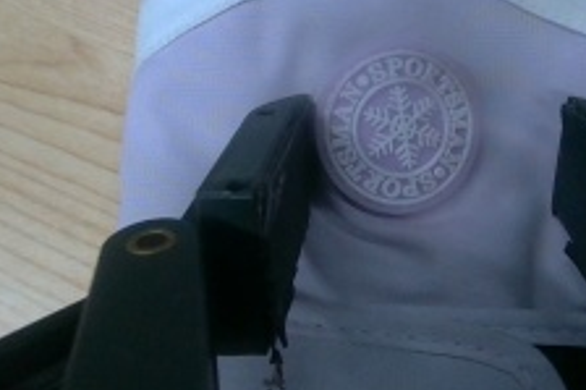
(1) Set the gripper width for the round embossed white badge seen at (x=396, y=137): how wide is it?
Solution: 1.0 inches
(2) Compute the depth of the round embossed white badge seen at (x=396, y=137) in camera coordinates.
Solution: 3.9 inches
